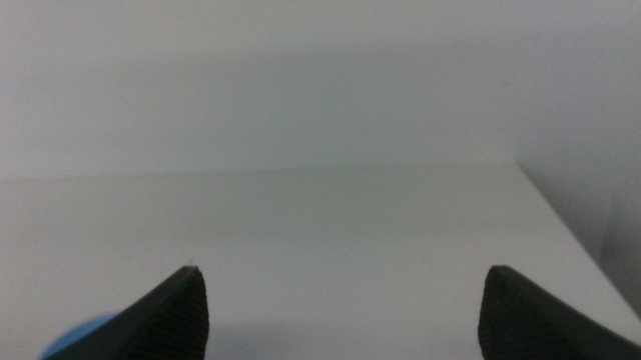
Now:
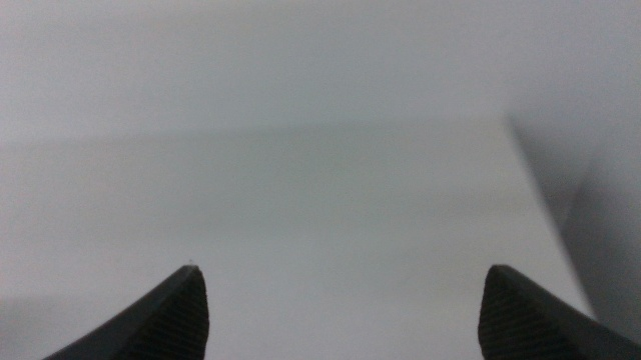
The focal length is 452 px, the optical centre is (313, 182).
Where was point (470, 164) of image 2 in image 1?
[481, 194]
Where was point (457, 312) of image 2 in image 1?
[469, 306]
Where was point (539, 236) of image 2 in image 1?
[555, 248]
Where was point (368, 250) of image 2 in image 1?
[376, 256]
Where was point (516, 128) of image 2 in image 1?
[527, 174]
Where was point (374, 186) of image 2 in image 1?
[384, 209]
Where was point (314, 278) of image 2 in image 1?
[320, 276]
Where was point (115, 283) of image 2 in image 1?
[117, 278]
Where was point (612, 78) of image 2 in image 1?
[617, 124]
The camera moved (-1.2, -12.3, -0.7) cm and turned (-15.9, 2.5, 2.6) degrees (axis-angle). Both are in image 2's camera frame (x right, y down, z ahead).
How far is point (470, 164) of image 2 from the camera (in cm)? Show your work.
In image 1: (481, 194)
Lens distortion: small
Corrected for the turn = (481, 194) rotated by (15.9, -2.5, -2.6) degrees = (462, 59)
Disparity in y = 59 - 164 = -105 px
Pixels from centre = 59 - 182 = -123 px
Depth = (focal length * move down - pixels from centre * move ahead) / disparity = (452 * (-12.3) - (-123) * (-0.7)) / (-105) = (-5559.6 - 86.1) / (-105) = -5645.7 / (-105) = 53.8 cm
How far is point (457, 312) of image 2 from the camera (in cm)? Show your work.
In image 1: (469, 306)
Lens distortion: small
Corrected for the turn = (469, 306) rotated by (15.9, -2.5, -2.6) degrees = (445, 170)
Disparity in y = 170 - 312 = -142 px
Pixels from centre = 170 - 182 = -12 px
Depth = (focal length * move down - pixels from centre * move ahead) / disparity = (452 * (-12.3) - (-12) * (-0.7)) / (-142) = (-5559.6 - 8.4) / (-142) = -5568 / (-142) = 39.2 cm
